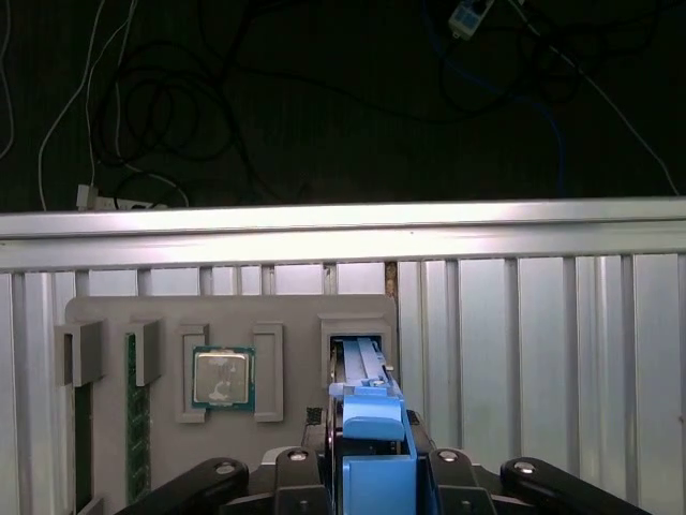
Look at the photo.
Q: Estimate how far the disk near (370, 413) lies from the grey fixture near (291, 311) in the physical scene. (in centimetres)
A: ~14.7 centimetres
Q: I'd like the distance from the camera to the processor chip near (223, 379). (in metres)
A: ~0.254 metres
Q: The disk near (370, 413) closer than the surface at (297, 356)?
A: yes
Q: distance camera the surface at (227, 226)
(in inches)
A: ~10.8 inches
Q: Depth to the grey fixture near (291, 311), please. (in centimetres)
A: ~26.8 centimetres
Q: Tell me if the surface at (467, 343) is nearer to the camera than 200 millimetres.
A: no
